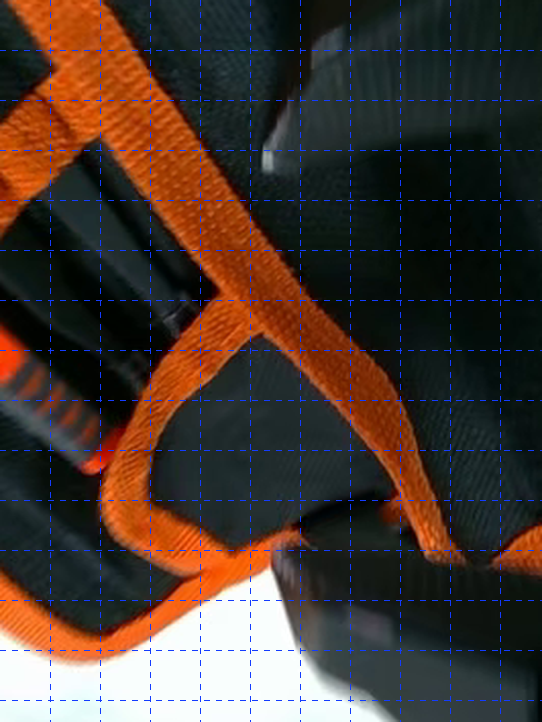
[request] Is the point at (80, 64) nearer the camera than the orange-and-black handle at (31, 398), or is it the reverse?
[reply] the point at (80, 64)
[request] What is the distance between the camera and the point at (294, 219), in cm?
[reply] 11.0 centimetres
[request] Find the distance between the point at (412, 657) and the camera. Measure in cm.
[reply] 6.7 centimetres
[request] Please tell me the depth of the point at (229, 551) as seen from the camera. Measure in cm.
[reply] 15.5 centimetres
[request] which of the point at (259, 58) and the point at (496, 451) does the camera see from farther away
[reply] the point at (496, 451)
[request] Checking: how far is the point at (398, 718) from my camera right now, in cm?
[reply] 6.9 centimetres
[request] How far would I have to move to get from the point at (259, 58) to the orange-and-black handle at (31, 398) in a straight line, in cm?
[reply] 6.0 centimetres
